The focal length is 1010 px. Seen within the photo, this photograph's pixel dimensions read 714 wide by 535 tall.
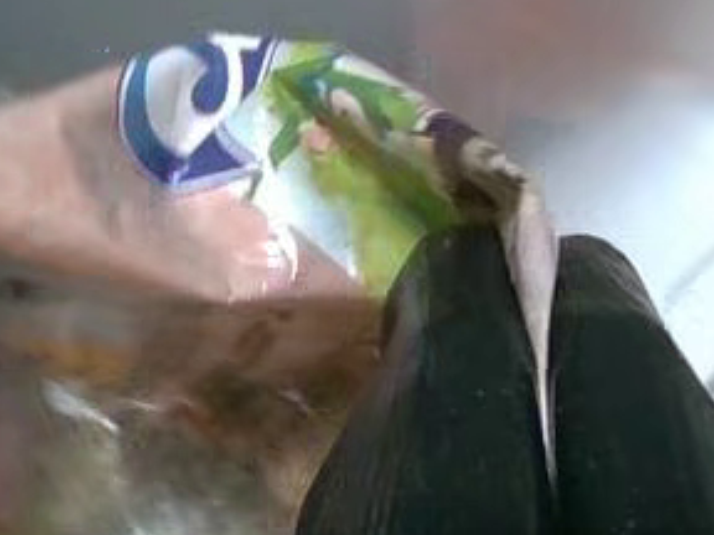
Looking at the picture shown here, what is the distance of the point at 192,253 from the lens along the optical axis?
10.3 centimetres

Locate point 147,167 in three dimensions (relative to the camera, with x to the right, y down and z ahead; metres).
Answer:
(-0.021, -0.010, 0.105)

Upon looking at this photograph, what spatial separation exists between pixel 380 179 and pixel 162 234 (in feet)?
0.076

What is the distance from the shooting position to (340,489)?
6.7 centimetres

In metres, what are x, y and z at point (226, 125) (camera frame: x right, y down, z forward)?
(-0.013, -0.015, 0.105)

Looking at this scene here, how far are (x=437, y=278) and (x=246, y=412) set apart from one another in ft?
0.148

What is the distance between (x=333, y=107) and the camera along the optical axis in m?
0.099

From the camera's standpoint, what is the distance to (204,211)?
0.342ft

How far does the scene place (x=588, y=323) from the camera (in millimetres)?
72

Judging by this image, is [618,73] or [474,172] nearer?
[474,172]

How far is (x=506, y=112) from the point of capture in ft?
1.333

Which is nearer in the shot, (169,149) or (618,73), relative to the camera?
(169,149)

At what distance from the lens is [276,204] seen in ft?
0.338

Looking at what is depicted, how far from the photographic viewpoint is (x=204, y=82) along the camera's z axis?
0.106m

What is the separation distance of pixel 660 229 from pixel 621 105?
0.234 ft

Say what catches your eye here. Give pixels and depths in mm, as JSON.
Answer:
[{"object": "crinkly snack packet", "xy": [251, 157], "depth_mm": 104}]

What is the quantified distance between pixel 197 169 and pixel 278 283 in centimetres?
1.5
